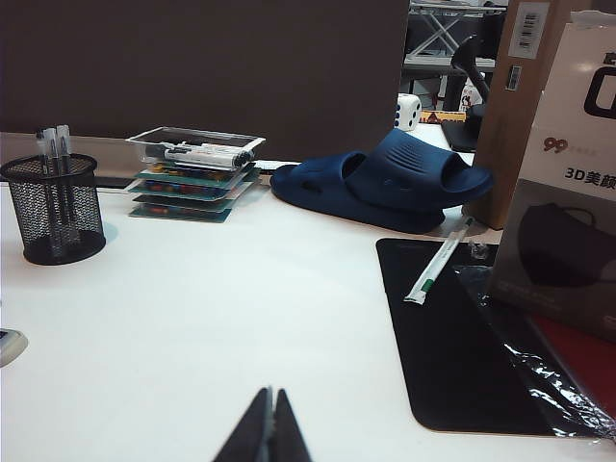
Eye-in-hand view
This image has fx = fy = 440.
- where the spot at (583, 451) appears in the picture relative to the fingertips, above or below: Below
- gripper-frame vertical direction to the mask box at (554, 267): Down
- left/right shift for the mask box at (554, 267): Right: 8.4 inches
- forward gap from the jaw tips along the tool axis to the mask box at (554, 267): 10.0 inches
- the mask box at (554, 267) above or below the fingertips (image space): Above
